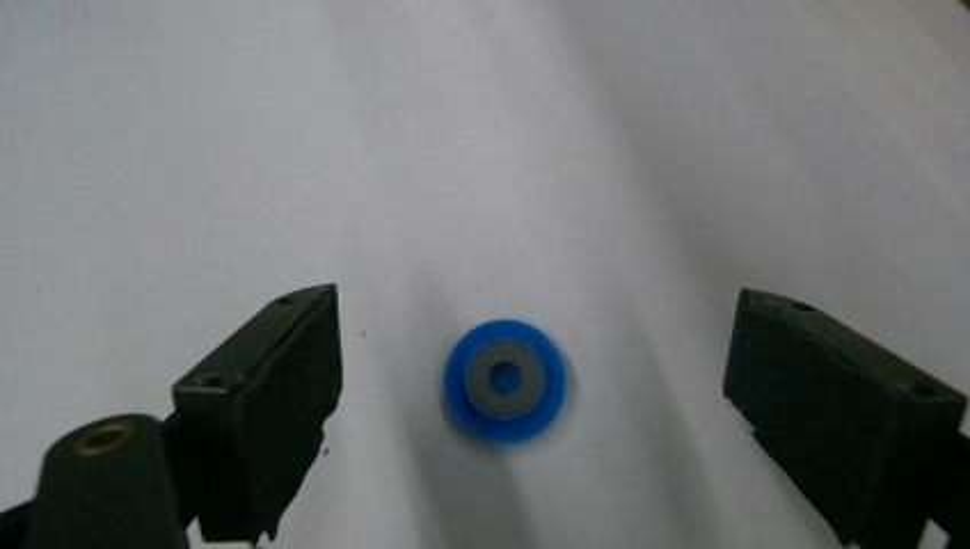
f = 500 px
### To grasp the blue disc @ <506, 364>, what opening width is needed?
3.0 centimeters

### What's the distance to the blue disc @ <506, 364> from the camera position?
12.5 centimeters

